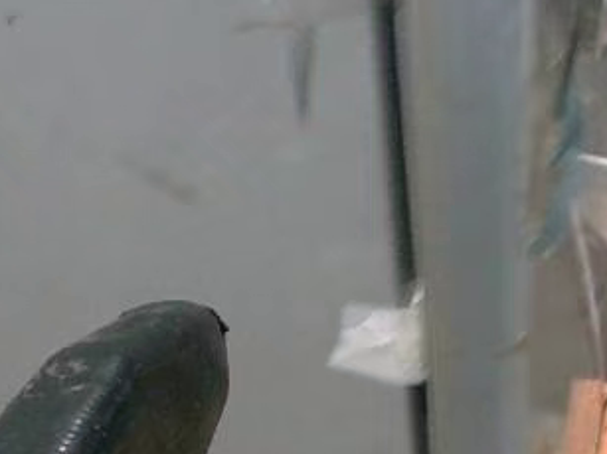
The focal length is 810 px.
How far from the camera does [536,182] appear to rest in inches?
11.03

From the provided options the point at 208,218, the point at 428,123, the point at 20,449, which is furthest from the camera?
the point at 208,218

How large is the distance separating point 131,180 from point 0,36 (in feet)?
0.213

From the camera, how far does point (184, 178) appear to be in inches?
11.89

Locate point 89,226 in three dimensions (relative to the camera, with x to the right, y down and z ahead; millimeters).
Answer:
(-85, 0, 344)

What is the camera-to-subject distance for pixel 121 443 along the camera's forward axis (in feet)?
0.231

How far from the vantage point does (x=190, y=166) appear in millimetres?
298

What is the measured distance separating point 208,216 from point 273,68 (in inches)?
2.83

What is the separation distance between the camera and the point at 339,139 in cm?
26.2

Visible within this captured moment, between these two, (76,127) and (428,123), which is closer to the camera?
(428,123)

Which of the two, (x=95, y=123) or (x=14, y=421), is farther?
(x=95, y=123)

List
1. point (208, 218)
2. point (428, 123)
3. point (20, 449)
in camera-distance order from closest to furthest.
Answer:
point (20, 449) < point (428, 123) < point (208, 218)

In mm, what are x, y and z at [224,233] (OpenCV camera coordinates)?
(-29, 3, 309)

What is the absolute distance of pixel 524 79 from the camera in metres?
0.244

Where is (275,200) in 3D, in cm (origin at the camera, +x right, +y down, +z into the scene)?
(-0.9, -0.9, 28.7)

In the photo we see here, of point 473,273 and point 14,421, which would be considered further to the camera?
point 473,273

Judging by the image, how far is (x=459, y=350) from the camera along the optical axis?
293mm

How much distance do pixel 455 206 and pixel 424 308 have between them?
4.8 centimetres

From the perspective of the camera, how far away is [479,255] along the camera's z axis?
27.1 centimetres

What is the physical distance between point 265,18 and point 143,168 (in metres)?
0.088

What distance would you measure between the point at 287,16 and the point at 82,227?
0.480 ft

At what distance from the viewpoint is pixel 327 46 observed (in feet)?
0.806

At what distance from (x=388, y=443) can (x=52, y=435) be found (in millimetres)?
280
